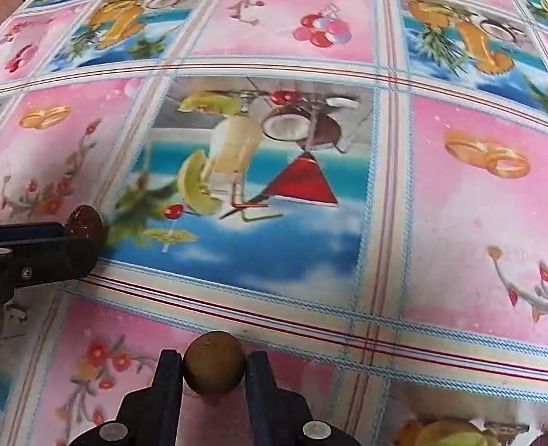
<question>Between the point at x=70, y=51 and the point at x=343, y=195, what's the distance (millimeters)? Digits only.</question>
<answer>271</answer>
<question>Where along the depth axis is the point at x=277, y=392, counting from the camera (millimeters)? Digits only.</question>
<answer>93</answer>
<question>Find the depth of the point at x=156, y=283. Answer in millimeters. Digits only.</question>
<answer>155</answer>
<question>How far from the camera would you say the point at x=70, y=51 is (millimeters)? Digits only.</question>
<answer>267</answer>
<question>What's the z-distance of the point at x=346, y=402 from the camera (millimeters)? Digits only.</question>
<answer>126</answer>
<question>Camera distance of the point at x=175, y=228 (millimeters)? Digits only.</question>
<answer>168</answer>
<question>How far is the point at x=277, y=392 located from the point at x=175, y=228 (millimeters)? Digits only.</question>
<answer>99</answer>
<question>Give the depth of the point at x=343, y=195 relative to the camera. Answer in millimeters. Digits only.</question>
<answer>168</answer>
